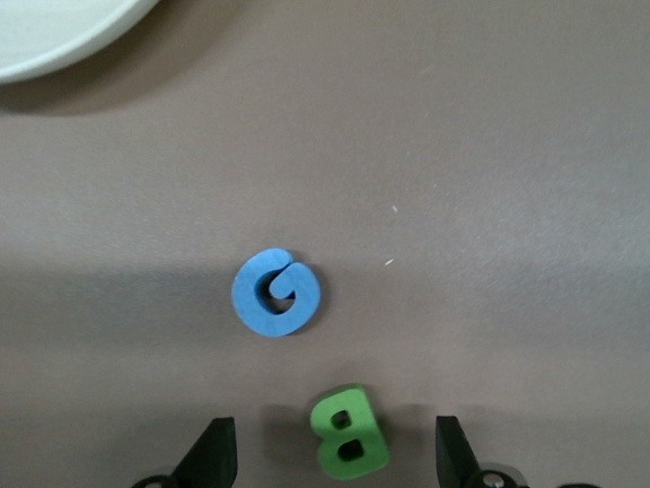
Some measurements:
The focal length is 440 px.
For the plate @ (x=46, y=34) versus the small green letter in the camera frame, the vertical direction is up.
In this picture, the small green letter is positioned, with respect to the plate @ (x=46, y=34), to the right.
